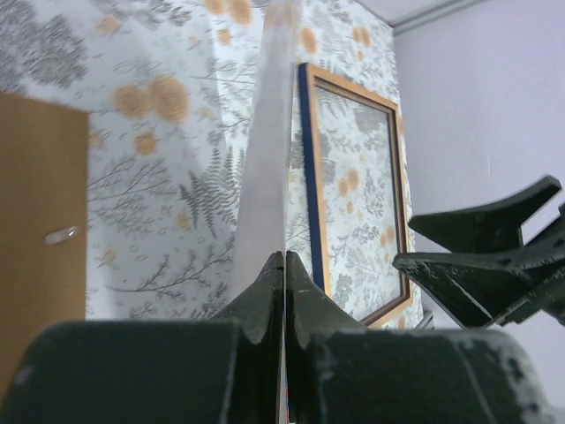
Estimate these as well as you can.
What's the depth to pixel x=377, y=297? Approx. 0.668 metres
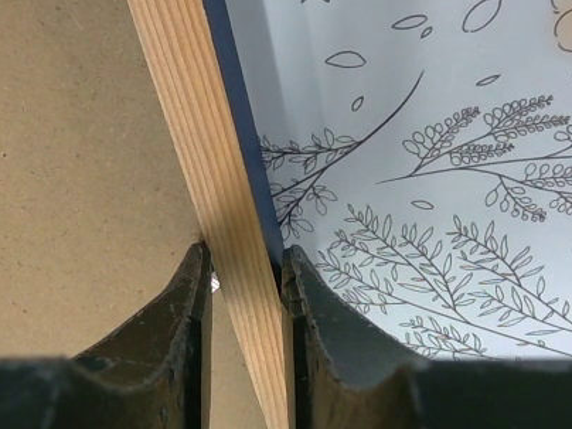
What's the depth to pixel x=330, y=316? Approx. 0.097 metres
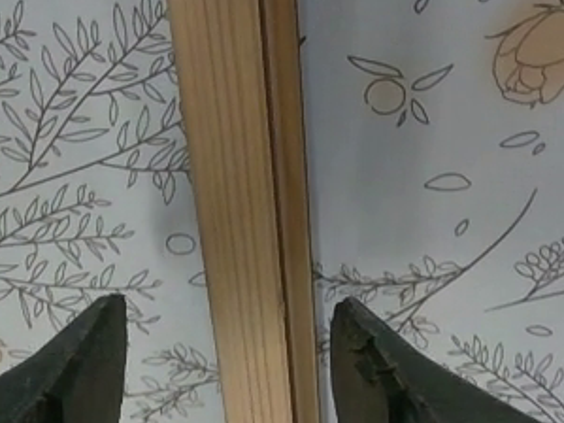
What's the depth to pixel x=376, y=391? Approx. 0.101 metres
